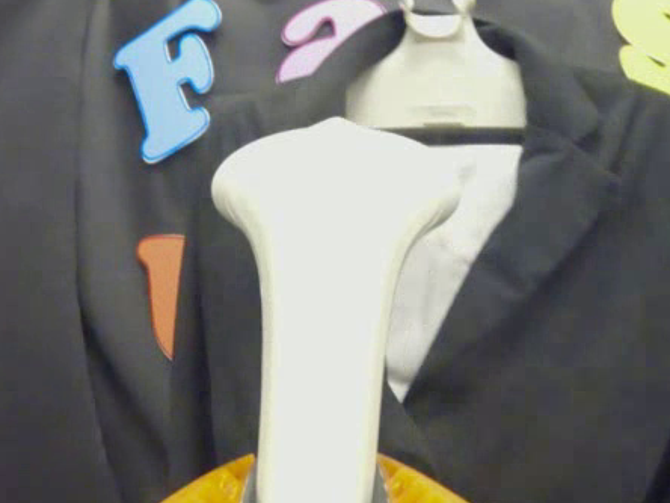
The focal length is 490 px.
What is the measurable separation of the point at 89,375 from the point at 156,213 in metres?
0.39

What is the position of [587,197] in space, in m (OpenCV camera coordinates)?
(0.148, -0.037, 0.257)

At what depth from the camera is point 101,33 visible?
33.11 inches

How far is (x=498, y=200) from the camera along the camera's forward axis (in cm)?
28.6

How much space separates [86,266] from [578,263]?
32.65 inches

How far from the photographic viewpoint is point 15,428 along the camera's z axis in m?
0.68

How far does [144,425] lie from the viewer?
820 millimetres

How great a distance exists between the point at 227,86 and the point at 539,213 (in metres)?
0.69

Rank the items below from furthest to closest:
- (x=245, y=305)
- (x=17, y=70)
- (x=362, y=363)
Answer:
(x=17, y=70) > (x=245, y=305) > (x=362, y=363)

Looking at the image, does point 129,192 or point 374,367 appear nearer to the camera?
point 374,367

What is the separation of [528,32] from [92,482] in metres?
1.25

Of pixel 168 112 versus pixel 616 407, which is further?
pixel 168 112

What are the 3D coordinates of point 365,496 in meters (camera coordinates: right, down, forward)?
(0.008, 0.070, 0.108)

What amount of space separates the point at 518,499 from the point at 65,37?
1.08 metres

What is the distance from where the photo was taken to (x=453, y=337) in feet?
0.94

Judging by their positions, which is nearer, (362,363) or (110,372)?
(362,363)

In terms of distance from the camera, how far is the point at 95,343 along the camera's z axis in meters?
0.83

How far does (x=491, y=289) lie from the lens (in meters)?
0.28

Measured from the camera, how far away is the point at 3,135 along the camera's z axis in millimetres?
680

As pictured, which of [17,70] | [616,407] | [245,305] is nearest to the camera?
[616,407]

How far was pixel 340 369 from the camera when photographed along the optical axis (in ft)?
0.41

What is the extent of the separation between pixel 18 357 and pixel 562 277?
844mm

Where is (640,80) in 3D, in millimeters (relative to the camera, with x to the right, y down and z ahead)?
(474, -306, 597)
